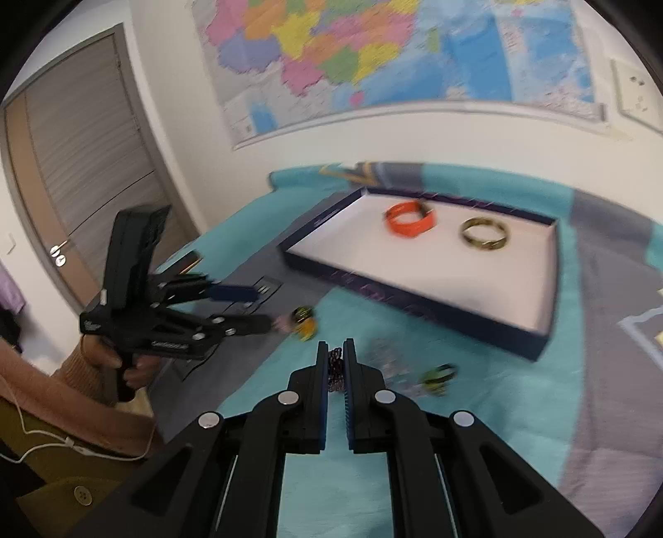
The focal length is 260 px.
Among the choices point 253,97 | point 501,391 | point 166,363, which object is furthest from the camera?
point 253,97

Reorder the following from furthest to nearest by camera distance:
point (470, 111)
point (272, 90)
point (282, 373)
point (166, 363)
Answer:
1. point (272, 90)
2. point (470, 111)
3. point (166, 363)
4. point (282, 373)

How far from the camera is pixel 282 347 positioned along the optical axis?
223 mm

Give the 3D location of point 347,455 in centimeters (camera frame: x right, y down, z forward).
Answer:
(0.9, 10.8, 13.7)

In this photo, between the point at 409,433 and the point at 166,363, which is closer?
the point at 409,433

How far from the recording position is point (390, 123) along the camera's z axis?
0.372m

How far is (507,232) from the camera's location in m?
0.239

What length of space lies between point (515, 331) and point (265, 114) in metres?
0.683

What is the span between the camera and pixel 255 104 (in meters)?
0.522

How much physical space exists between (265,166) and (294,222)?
380mm

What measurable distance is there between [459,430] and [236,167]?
3.045ft

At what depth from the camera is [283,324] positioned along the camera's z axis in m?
0.245

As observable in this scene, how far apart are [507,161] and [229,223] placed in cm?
54.9

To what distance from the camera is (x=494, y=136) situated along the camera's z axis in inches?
10.74

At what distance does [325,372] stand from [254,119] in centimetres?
71.3

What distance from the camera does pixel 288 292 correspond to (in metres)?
0.281

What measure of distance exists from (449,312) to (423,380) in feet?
0.173

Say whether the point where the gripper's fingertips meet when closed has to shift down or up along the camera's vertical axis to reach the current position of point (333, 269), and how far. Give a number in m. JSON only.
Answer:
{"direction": "up", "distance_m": 0.053}

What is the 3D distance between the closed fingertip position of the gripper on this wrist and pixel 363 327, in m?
0.090

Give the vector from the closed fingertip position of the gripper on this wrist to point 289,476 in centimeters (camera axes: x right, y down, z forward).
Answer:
(-3.1, 9.0, 0.3)

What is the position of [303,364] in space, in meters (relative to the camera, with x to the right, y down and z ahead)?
(-0.025, 0.065, 0.202)

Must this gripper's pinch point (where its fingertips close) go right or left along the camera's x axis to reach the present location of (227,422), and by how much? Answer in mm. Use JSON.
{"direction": "left", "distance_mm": 35}

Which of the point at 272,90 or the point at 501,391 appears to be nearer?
the point at 501,391

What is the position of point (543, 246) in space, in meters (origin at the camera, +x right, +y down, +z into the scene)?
(0.243, -0.046, 0.218)

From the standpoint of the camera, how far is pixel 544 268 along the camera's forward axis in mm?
197

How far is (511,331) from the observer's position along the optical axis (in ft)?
0.457
